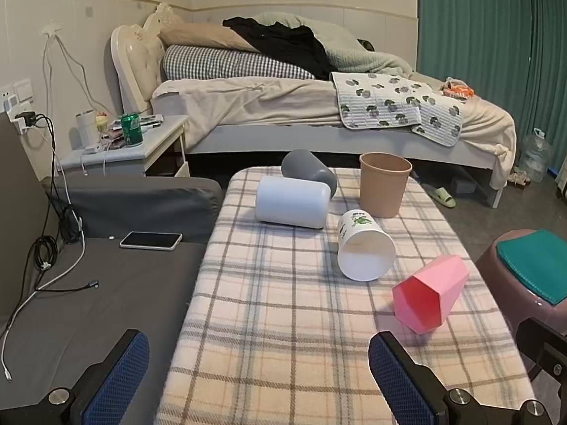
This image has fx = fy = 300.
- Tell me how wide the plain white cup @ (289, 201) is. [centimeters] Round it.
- ~7 cm
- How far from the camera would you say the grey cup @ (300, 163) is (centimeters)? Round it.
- ~50 cm
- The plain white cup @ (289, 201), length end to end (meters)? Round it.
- ~0.10 m
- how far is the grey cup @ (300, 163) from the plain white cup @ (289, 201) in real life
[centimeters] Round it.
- ~12 cm
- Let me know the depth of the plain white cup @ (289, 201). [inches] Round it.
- ~17 in
